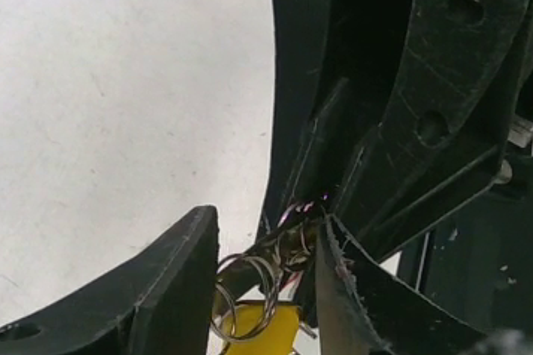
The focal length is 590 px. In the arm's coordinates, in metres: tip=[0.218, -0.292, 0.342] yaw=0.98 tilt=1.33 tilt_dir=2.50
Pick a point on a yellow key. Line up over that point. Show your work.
Yellow key: at (254, 348)
Spot straight below the gripper: (251, 245)
Gap right in the picture ≈ 0.005 m
Gap up in the picture ≈ -0.026 m
Picture right, in the arm's axes = (cos(yaw), sin(yaw)) = (cos(0.98), sin(0.98)) = (0.557, 0.830)
Picture up, in the arm's axes = (-sin(yaw), cos(yaw)) = (-0.830, 0.557)
Move = gap right · picture right + gap up · picture up = 0.005 · (0.557, 0.830) + (-0.026) · (-0.830, 0.557) = (0.024, -0.010) m
Goal = tip + move = (0.218, -0.292) + (0.024, -0.010) = (0.242, -0.302) m
Distance to move = √(0.024² + (-0.010)²) = 0.026 m
Lined up already (within 0.02 m)? 0.026 ≥ 0.02, so no
